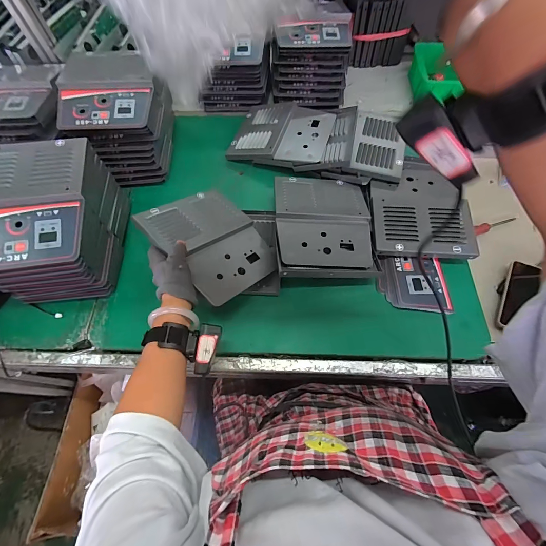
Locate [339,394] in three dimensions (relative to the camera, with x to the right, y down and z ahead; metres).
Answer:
(0.101, 0.183, 0.442)

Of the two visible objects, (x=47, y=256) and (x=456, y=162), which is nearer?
(x=456, y=162)

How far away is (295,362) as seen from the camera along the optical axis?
487mm

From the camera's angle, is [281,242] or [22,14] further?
[22,14]

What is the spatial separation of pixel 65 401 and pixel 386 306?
76.9 centimetres

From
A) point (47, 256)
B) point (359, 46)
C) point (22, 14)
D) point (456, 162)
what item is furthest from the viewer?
point (359, 46)

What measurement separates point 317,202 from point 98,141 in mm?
449

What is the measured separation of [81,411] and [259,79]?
3.042 ft

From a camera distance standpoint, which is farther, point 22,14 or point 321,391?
point 22,14

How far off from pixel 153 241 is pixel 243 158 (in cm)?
30.1

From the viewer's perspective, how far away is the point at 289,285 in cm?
53.1

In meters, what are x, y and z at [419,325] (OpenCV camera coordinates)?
(0.247, 0.088, 0.496)

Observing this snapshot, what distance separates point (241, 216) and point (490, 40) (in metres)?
0.446

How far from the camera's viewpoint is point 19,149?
0.472 m

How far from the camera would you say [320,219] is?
0.547 meters

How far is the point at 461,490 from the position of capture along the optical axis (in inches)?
7.50

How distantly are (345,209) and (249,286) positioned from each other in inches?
9.44

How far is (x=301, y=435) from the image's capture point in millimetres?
256

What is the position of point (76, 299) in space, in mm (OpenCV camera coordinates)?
(-368, 50, 545)

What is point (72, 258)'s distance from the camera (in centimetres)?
43.5

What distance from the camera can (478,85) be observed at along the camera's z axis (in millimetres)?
174

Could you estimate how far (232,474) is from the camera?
25.8 centimetres

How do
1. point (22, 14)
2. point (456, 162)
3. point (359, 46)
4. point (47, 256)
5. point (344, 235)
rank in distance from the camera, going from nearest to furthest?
point (456, 162) → point (47, 256) → point (344, 235) → point (22, 14) → point (359, 46)
